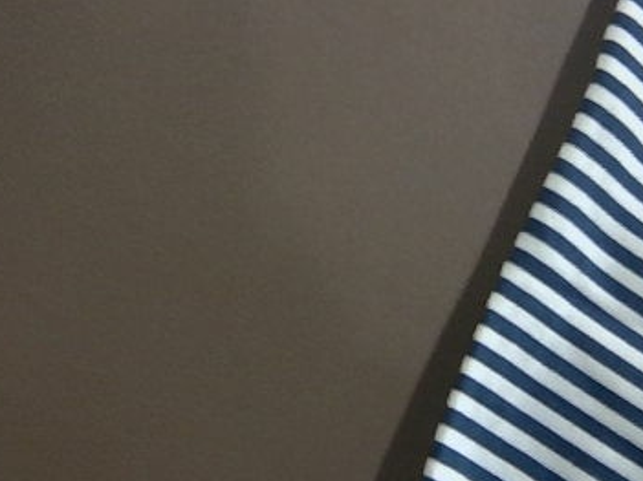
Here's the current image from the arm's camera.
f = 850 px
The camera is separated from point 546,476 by 6.6 inches.
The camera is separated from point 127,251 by 6.6 inches.
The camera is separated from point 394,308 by 6.6 inches.
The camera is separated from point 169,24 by 6.7 inches.
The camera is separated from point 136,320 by 6.6 inches.
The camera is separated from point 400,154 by 6.6 inches.
